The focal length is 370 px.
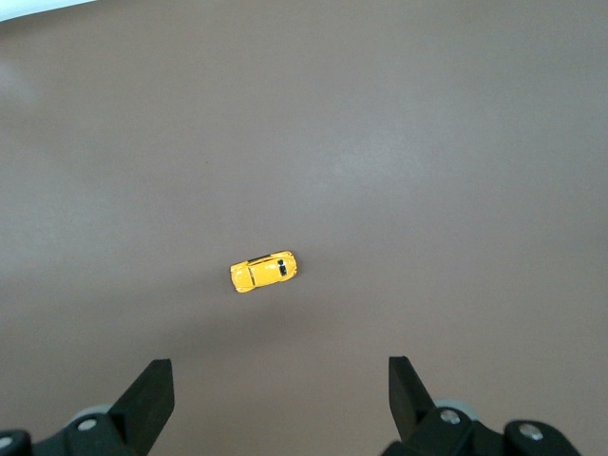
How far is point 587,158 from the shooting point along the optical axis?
579 millimetres

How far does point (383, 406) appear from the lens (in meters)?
0.61

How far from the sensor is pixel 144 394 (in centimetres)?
12.4

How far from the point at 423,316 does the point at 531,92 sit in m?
0.40

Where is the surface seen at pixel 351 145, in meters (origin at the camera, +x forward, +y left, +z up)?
(0.589, -0.071, 0.134)

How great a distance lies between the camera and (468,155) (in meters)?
0.58

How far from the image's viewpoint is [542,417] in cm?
60.6

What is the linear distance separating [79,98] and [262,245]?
0.39m

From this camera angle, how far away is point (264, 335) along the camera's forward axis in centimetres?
61.2

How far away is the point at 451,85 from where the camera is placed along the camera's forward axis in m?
0.58

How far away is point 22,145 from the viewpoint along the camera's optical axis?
603 mm

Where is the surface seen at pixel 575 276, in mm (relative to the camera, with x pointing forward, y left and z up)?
(591, -437, -77)

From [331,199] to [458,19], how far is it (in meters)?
0.35

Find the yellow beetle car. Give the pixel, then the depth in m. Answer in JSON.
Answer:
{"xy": [265, 273], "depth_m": 0.559}

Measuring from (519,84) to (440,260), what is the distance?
305mm
